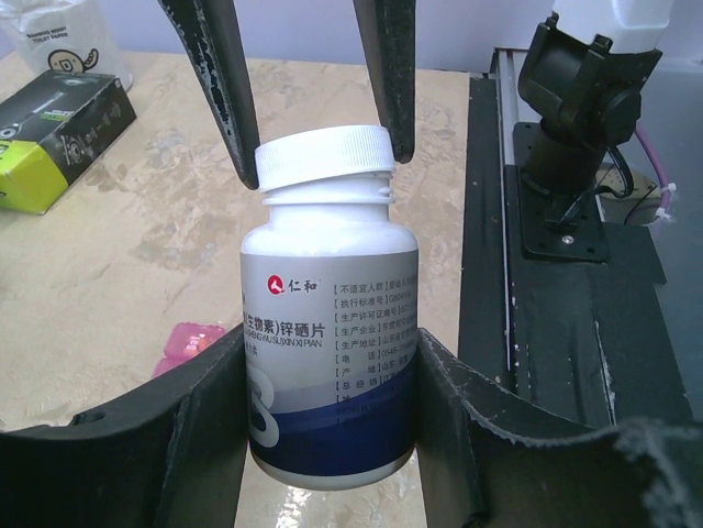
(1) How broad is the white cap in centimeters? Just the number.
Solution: 1.2
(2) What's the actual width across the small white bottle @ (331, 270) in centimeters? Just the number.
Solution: 4.7
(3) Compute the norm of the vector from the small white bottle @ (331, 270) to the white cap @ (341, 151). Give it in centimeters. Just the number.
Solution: 2.9
